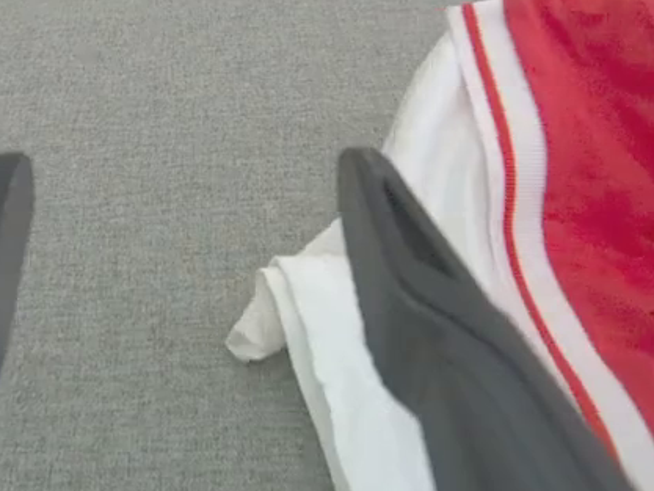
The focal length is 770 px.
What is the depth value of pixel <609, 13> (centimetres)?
Somewhere near 22.6 cm.

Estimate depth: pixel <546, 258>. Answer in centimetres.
Around 22.4 cm.

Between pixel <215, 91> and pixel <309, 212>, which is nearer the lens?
Pixel <309, 212>.

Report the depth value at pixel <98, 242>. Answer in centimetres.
The camera is 24.7 cm from pixel <98, 242>.

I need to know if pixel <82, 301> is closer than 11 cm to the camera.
No

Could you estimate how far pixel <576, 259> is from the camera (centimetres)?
Its depth is about 22.6 cm.

